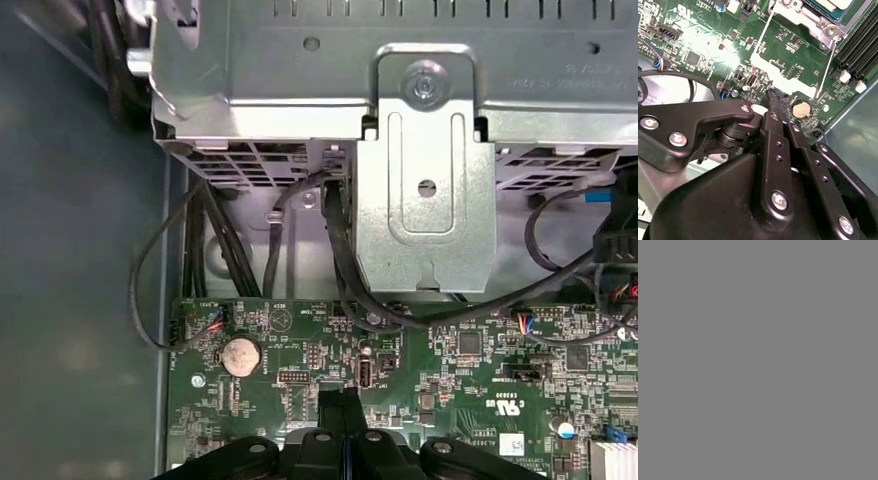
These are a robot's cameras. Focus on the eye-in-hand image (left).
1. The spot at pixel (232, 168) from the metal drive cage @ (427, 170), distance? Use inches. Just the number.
4
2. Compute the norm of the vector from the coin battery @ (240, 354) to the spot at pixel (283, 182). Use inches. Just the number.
4
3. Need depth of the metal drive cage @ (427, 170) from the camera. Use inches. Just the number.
5
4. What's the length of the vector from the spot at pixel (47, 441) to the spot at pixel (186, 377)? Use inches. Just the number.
4
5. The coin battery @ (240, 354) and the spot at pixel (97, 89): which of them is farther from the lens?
coin battery @ (240, 354)
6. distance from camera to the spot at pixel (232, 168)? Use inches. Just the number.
7
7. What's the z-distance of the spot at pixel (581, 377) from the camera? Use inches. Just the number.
8
